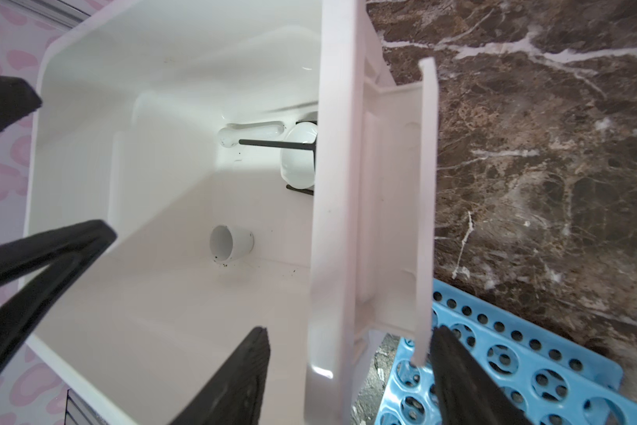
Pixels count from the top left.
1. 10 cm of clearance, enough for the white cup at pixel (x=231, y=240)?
yes
